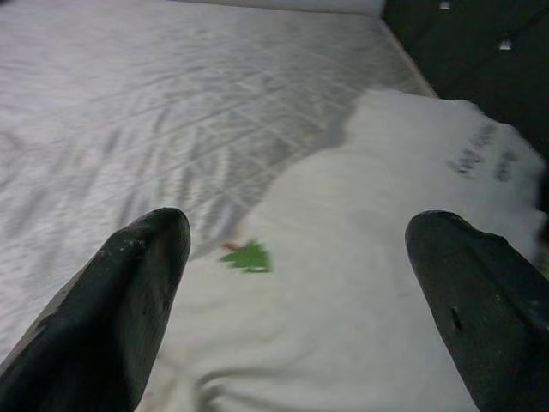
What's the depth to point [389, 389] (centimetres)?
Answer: Its depth is about 25 cm.
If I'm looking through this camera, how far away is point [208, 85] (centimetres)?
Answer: Its depth is about 81 cm.
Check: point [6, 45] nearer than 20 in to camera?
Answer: No
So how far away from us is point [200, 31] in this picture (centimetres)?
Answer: Around 102 cm.
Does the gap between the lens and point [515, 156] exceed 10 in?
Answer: Yes
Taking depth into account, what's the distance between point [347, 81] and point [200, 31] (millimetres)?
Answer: I'd say 473 mm.
